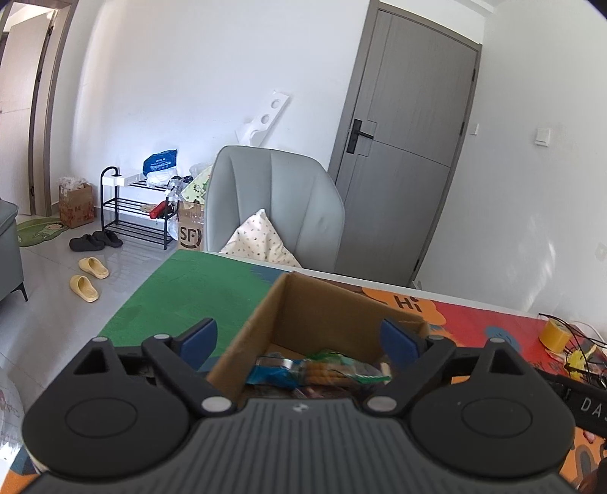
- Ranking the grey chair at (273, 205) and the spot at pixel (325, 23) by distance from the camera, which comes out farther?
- the spot at pixel (325, 23)
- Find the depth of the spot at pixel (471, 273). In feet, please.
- around 4.4 ft
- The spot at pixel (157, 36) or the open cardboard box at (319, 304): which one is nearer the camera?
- the open cardboard box at (319, 304)
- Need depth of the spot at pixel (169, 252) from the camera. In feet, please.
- around 5.9 ft
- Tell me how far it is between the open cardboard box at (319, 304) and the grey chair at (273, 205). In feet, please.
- around 2.1 ft
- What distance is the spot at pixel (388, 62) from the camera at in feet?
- around 4.7 ft
